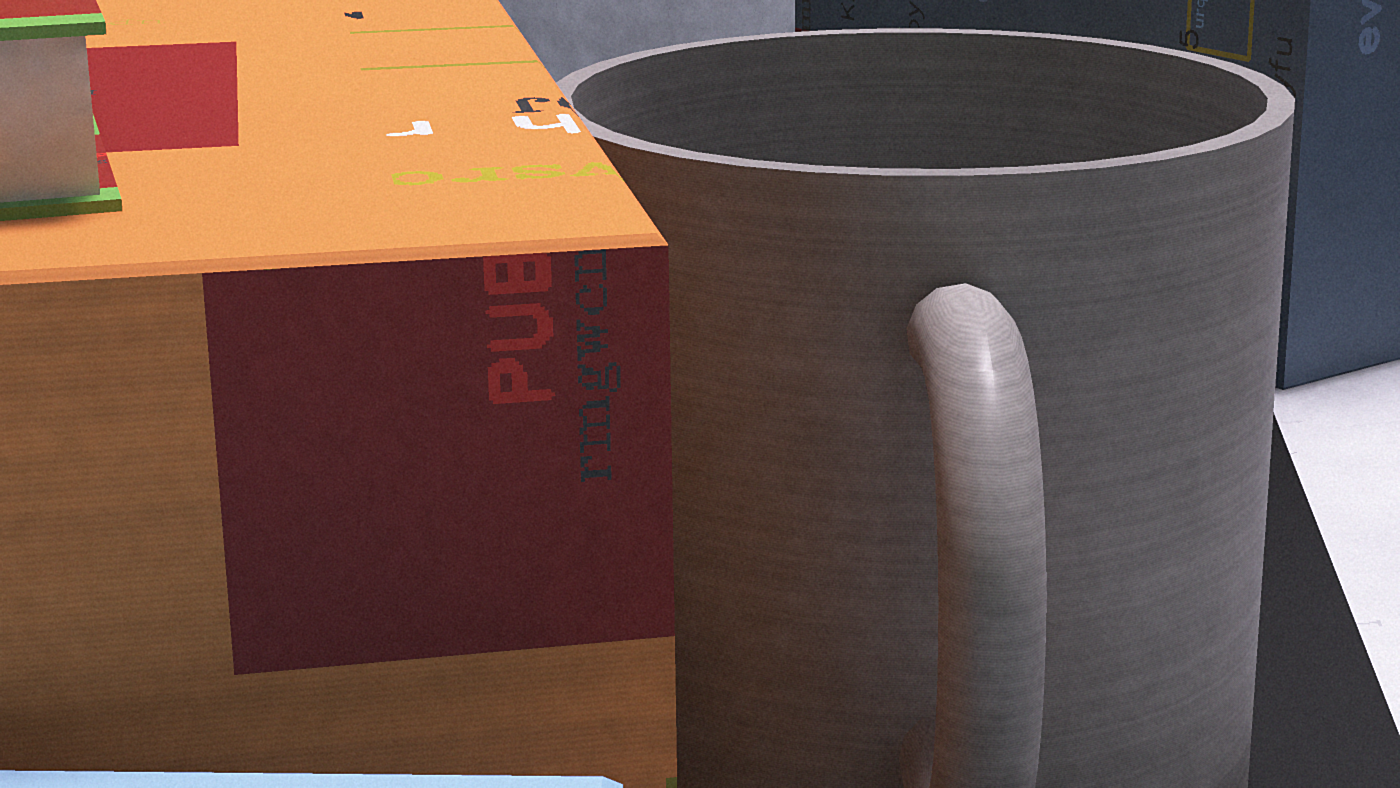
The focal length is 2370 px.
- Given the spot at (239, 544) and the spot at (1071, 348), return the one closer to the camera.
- The spot at (239, 544) is nearer.
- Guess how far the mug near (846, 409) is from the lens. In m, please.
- The depth is 0.244 meters.
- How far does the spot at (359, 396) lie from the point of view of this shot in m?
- Estimated at 0.177 meters.
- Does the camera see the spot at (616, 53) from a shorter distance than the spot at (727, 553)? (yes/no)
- No
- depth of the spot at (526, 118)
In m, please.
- The depth is 0.219 meters.
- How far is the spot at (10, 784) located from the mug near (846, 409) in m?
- roughly 0.101 meters
